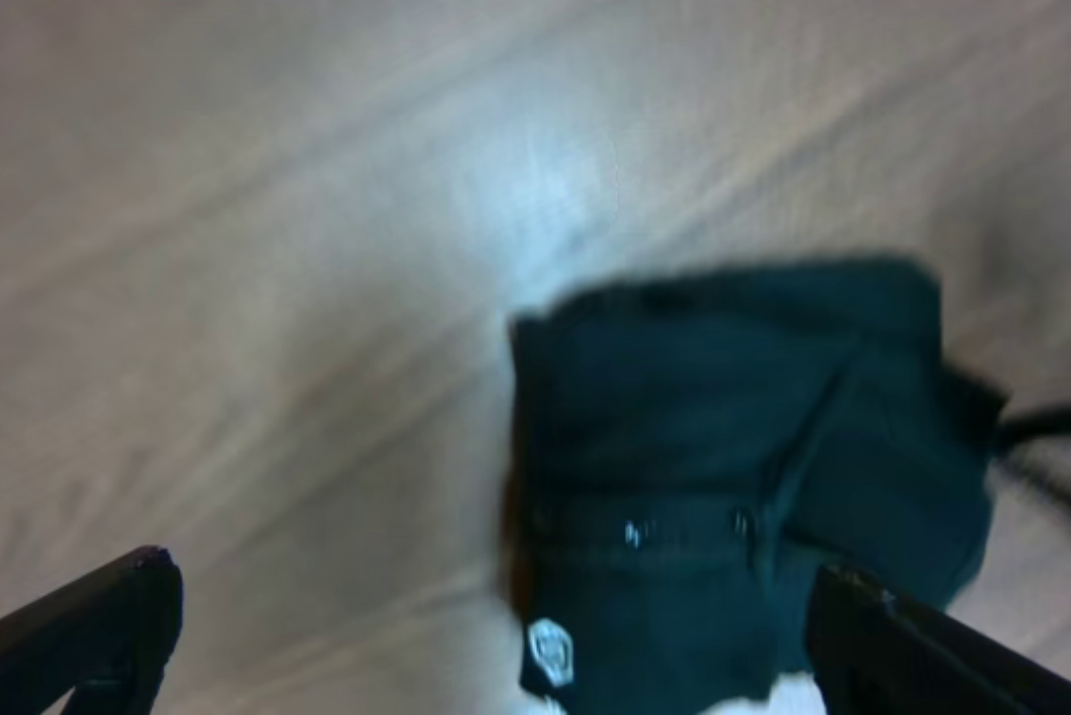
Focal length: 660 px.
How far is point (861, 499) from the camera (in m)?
0.301
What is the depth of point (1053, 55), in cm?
31.0
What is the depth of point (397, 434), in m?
0.311
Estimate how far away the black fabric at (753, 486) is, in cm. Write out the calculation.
Physical size ~ 21.7 cm
Edges: (520, 492), (980, 481)
Apparent size = sqrt((980 - 520)**2 + (492 - 481)**2) = 460 px
Distance = focal length * physical size / apparent size = 660 * 21.7 / 460 = 31.1 cm
